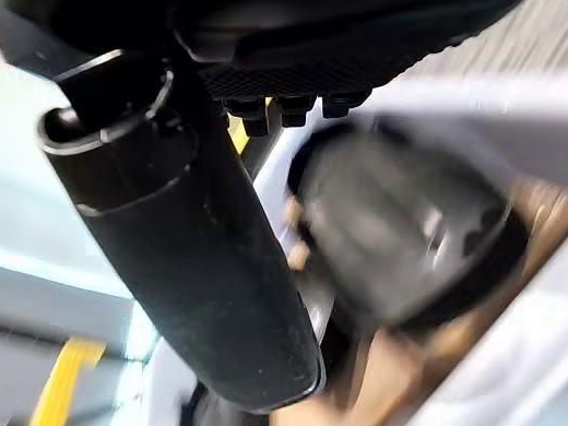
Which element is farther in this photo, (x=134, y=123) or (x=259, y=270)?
(x=259, y=270)

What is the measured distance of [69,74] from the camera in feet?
0.156

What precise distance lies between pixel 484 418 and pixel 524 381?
0.024m

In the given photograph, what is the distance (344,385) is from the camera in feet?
0.894

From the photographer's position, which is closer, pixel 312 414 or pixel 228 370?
pixel 228 370

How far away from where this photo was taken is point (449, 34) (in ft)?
0.183

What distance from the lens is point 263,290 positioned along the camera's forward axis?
0.071 m

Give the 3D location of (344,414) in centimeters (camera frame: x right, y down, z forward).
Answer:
(4.7, 15.8, 26.3)

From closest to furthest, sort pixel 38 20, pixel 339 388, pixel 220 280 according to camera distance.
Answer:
pixel 38 20 → pixel 220 280 → pixel 339 388

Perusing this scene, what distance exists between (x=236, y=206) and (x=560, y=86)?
0.171 m

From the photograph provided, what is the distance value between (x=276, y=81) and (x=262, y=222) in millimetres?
30

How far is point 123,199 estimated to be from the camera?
0.052m

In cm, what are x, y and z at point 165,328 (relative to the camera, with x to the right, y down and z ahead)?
(-2.6, 2.5, 7.1)

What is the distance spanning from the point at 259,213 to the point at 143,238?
24mm

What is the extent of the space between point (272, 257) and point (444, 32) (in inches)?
1.99

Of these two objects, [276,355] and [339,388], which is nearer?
[276,355]

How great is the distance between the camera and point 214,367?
79 millimetres

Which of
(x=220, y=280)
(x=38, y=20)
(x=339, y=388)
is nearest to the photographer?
(x=38, y=20)

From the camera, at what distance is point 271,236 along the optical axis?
73mm

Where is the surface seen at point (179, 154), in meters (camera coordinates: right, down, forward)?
(-0.017, -0.010, 0.052)

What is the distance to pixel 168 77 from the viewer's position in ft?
0.163

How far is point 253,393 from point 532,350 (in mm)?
130

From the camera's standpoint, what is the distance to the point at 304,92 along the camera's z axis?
7.8 centimetres
